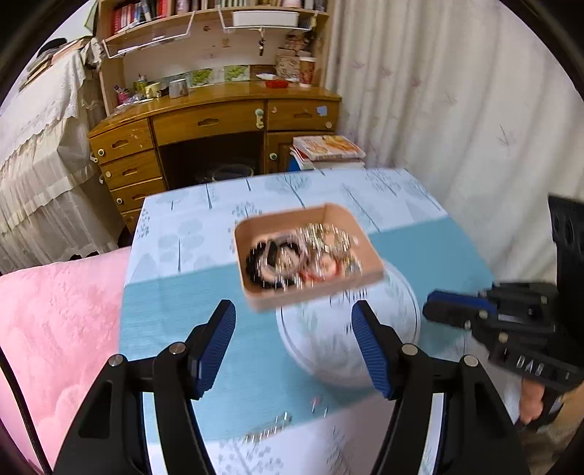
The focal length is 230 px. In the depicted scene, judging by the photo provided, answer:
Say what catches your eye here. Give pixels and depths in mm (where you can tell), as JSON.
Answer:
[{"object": "wooden desk", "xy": [211, 121], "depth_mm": 791}, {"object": "loose silvery chain", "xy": [266, 430]}, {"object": "pink box", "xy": [277, 298], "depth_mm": 252}, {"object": "curtain", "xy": [456, 109], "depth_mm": 401}, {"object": "table", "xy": [175, 329], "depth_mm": 247}, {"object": "pink bed", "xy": [54, 311]}]

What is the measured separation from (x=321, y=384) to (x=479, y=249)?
0.524 meters

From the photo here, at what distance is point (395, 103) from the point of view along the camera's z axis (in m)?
0.602

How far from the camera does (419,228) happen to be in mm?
396

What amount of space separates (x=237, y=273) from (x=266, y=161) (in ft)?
2.783

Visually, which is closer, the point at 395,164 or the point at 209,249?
the point at 209,249

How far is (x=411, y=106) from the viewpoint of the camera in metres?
0.559

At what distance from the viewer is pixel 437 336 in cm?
25.6

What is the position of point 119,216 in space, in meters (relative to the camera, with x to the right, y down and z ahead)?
(-1.003, -0.187, 1.031)

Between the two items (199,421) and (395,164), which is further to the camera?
(395,164)

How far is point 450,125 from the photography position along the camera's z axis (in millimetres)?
431

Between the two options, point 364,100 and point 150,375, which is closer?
point 150,375

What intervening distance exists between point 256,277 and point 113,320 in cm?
35.2

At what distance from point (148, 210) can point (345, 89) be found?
3.207 feet

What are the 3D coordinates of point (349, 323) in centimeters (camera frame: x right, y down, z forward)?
(7.5, 9.6, 26.9)

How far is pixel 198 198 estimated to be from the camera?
0.404 m

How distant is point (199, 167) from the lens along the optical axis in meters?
1.210

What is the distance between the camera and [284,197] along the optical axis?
418 mm
